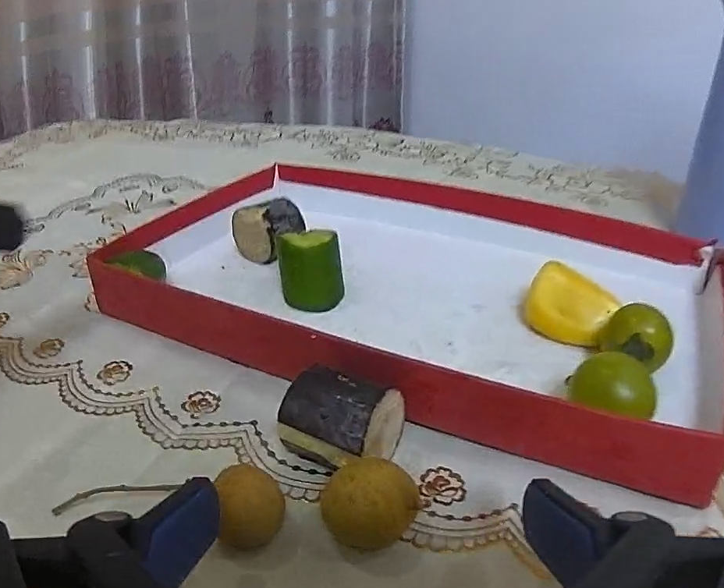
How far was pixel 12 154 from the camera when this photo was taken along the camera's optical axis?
661 mm

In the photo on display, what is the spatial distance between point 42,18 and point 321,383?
102.8 centimetres

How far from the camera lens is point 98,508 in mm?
182

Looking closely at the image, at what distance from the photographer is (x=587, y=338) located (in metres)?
0.26

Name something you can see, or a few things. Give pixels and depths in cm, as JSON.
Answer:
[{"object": "tray", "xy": [389, 373], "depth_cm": 21.3}, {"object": "thin twig", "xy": [121, 489], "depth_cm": 19.1}]

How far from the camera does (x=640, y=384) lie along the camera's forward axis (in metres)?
0.20

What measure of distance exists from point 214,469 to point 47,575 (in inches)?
5.09

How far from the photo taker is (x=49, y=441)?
0.21 meters

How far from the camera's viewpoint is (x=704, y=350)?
0.26 m

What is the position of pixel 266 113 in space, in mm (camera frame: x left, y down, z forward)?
(214, -408, 1253)

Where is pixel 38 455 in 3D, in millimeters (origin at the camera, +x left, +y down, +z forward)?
(131, 63, 202)

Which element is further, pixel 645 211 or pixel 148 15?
pixel 148 15

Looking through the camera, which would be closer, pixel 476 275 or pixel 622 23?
pixel 476 275

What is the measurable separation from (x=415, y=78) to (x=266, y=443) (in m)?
1.28

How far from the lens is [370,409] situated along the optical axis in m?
0.19

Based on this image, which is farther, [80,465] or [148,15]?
[148,15]

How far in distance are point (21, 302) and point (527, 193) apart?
15.95 inches

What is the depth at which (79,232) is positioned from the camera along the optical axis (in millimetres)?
406
